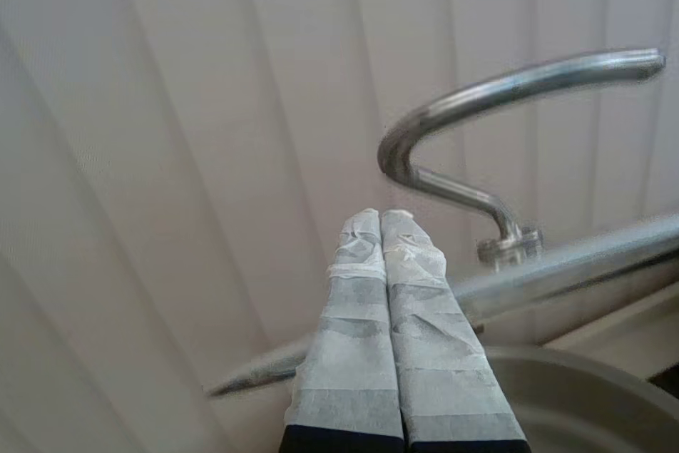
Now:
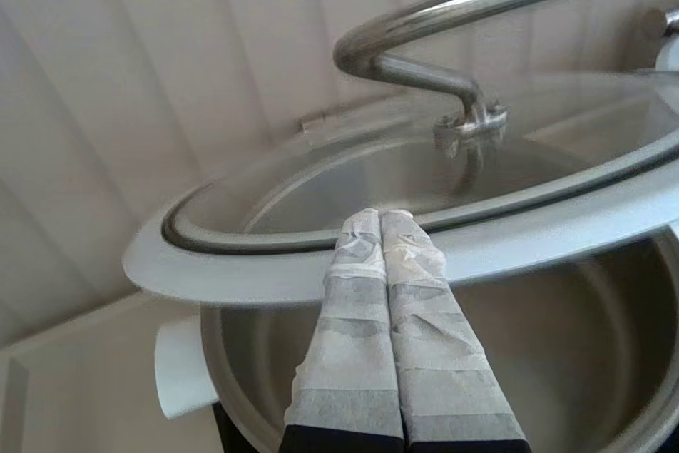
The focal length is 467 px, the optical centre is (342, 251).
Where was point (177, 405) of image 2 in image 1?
out of view
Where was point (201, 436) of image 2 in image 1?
out of view
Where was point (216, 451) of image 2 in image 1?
out of view
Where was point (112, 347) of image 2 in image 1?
out of view
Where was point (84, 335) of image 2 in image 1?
out of view
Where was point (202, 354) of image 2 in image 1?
out of view
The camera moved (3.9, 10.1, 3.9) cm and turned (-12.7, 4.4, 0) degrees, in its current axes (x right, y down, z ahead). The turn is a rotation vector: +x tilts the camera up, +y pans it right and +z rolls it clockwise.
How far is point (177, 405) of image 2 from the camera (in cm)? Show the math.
Match in image 1: out of view, so can't triangulate
Estimated depth ≈ 30.5 cm
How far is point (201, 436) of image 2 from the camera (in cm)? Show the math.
Match in image 1: out of view, so can't triangulate
Estimated depth ≈ 38.4 cm
